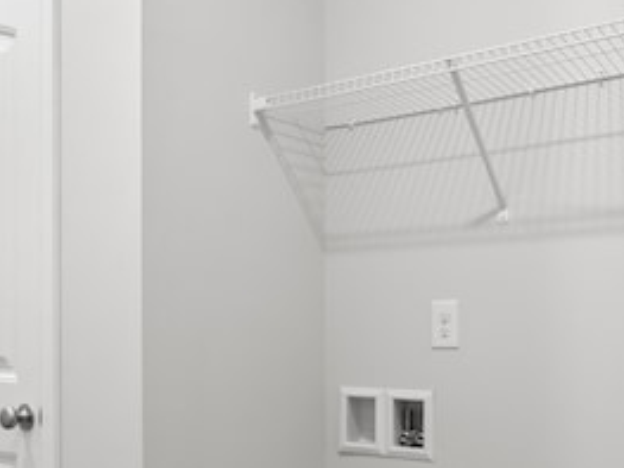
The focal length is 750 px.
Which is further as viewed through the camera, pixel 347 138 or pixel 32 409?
pixel 347 138

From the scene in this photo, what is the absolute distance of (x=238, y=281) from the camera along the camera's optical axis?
185cm

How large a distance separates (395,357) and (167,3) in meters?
1.00

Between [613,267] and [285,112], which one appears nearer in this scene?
[613,267]

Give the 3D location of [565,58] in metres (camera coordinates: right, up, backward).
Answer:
(0.59, 0.40, -1.78)

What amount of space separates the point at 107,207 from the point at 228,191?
31cm

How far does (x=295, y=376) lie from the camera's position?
78.0 inches

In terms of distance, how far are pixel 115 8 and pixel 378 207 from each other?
2.59 feet

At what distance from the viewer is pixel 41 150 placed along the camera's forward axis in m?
1.82

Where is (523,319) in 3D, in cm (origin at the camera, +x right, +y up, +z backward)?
(51, -21, -176)

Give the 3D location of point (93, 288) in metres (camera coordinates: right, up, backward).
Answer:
(-0.48, -0.13, -1.68)

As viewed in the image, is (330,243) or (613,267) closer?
(613,267)

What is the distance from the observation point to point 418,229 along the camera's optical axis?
1958mm

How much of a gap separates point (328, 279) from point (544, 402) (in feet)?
2.30

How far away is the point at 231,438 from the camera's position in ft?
5.78

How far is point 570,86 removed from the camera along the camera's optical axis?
174 cm

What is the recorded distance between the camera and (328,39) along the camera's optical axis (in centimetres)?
221

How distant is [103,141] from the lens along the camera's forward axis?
1.70 metres

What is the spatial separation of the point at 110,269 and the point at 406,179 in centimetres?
80

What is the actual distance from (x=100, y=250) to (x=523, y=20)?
1118 mm

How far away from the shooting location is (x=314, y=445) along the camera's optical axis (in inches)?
79.4
